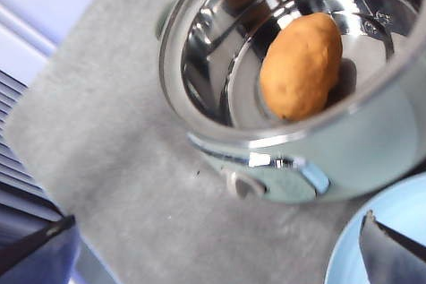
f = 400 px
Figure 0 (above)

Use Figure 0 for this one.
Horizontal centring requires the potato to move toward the left.
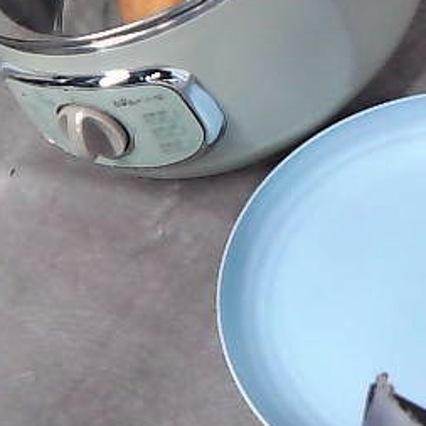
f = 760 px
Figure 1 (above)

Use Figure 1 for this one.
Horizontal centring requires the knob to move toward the right.
